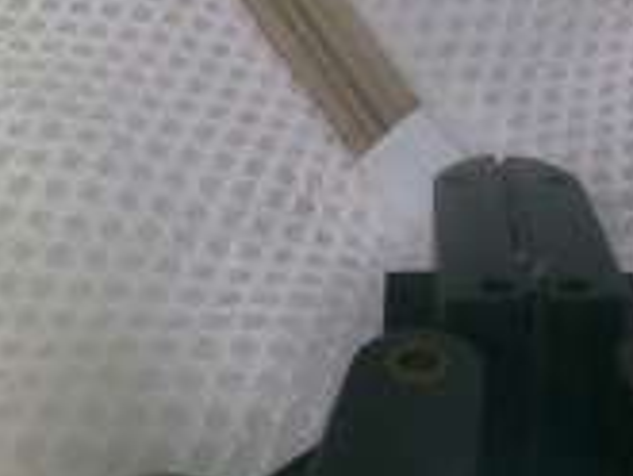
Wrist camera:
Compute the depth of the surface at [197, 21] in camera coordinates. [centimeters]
11.2
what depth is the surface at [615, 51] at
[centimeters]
10.6
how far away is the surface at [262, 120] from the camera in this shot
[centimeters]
10.4
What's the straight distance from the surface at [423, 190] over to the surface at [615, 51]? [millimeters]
33
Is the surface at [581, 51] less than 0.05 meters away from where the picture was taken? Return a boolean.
False
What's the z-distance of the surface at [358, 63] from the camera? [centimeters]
11.5
